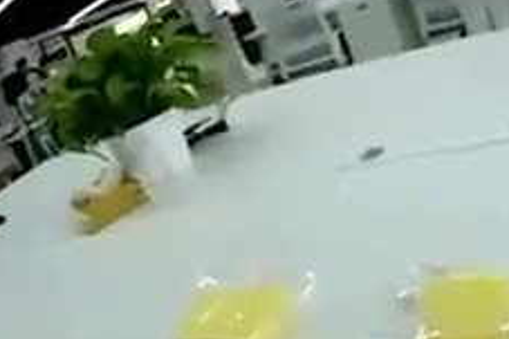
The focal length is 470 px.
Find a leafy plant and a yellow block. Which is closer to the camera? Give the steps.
Leafy plant: pixel (137, 75), depth ≈ 85.7 cm
Yellow block: pixel (232, 337), depth ≈ 35.1 cm
Comparison: 35.1 < 85.7
Closer: yellow block
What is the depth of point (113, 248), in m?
0.75
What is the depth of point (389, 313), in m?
0.35
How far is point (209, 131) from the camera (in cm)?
111.0
